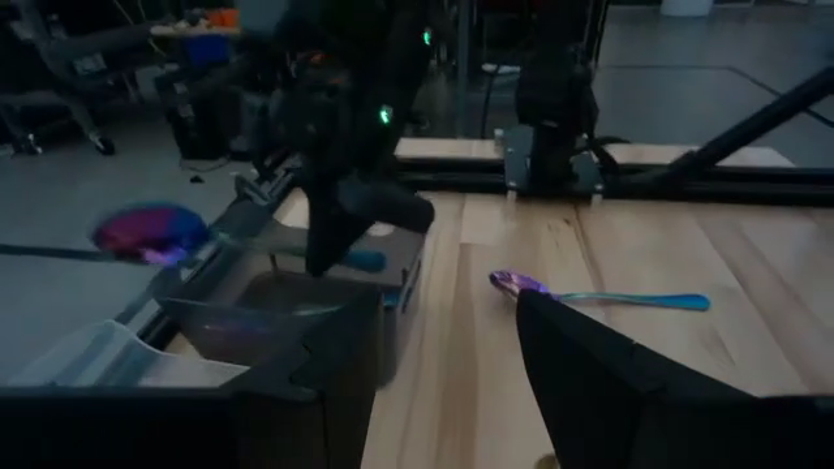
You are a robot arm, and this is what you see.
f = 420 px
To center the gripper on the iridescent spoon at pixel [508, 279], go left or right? Right
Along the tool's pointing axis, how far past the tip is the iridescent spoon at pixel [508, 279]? Approximately 266 millimeters
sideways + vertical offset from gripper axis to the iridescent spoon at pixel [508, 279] Right 73 millimeters and down 117 millimeters
